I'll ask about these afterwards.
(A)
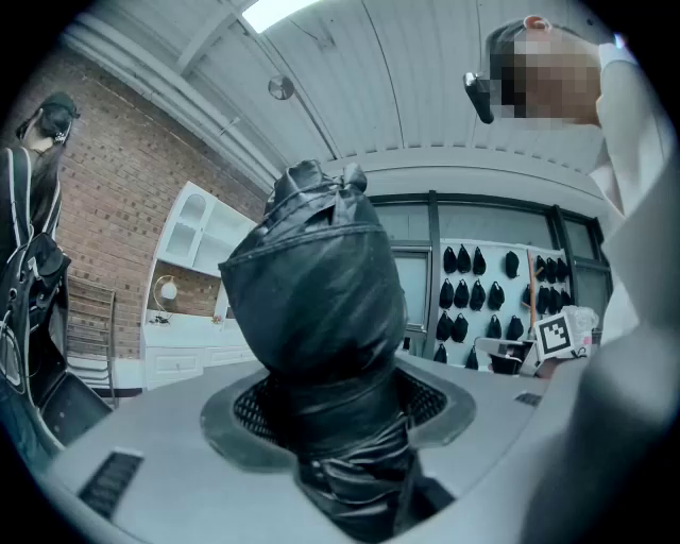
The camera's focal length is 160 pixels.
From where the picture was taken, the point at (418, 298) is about 4.9 ft away.
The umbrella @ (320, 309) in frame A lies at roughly 0.2 ft from the camera.
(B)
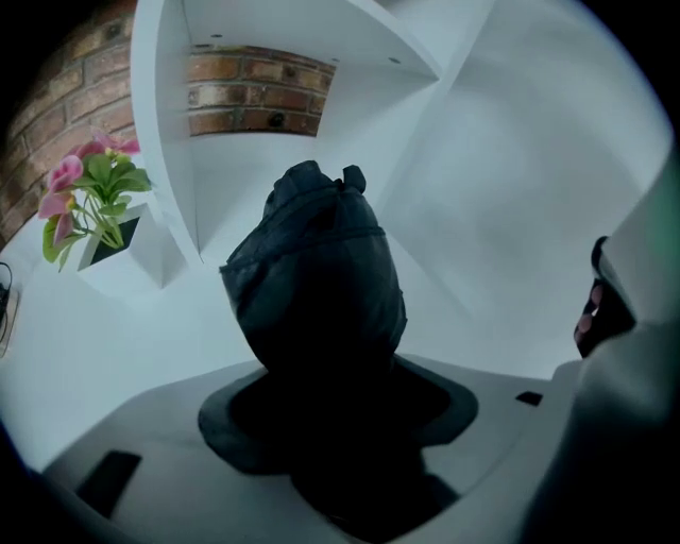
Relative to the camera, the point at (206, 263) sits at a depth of 0.5 ft.
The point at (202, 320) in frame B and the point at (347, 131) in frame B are 1.3 ft apart.
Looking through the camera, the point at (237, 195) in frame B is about 0.7 ft away.
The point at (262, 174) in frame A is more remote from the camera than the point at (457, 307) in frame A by 1.1 ft.
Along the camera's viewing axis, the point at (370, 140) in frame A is 4.7 ft out.
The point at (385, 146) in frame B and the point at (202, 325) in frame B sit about 1.1 ft from each other.
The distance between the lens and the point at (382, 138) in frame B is 0.7 ft.
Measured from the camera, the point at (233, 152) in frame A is 4.2 ft away.
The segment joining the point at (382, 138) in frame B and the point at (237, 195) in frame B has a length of 0.8 ft.
